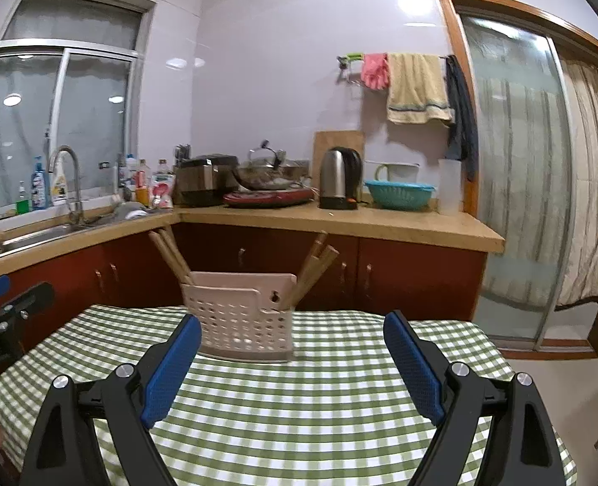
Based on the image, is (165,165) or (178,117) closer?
(165,165)

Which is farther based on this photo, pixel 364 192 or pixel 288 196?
pixel 364 192

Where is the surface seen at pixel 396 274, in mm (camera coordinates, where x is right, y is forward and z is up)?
(268, 670, -87)

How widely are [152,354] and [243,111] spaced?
1.57m

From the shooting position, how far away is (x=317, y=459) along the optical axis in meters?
0.22

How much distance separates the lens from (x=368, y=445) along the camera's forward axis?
0.24m

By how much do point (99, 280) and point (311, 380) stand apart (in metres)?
0.73

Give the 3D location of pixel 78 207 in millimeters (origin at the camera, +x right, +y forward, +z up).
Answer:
(-1029, 864, 175)

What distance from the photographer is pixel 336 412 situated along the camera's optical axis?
299 millimetres

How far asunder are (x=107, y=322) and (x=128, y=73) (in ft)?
5.58

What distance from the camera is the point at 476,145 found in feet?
2.75

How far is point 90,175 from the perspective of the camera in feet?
3.65

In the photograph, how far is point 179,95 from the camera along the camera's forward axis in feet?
4.69

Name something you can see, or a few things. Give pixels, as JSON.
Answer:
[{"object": "sliding glass door", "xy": [516, 192]}]

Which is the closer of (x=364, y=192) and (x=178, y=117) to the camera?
(x=364, y=192)

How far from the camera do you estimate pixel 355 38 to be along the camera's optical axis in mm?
1003

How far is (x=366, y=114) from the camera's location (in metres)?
1.11

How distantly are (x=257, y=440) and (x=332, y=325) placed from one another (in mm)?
312
